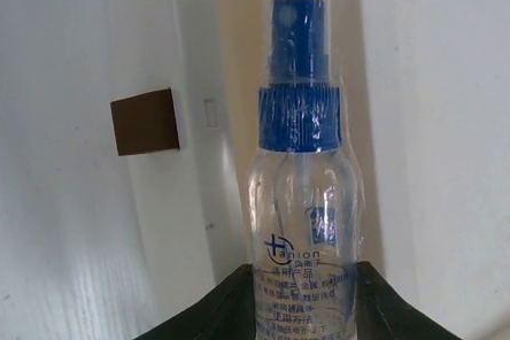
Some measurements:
Prompt: Does the direction the gripper faces take it within 20mm of the bottle located at (303, 183)?
Response: No.

Prompt: does the blue cap located at (299, 105) fall within 90mm of gripper tips
Response: Yes.

